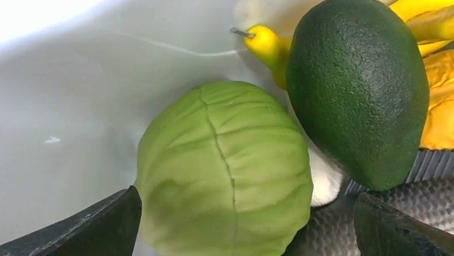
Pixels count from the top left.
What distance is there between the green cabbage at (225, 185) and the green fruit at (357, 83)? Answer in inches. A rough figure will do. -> It's about 3 in.
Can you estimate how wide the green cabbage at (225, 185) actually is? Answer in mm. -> Around 82 mm, I'd say.
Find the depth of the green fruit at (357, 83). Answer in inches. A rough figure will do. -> It's 6 in away.
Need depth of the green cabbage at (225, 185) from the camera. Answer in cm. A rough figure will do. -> 14 cm.
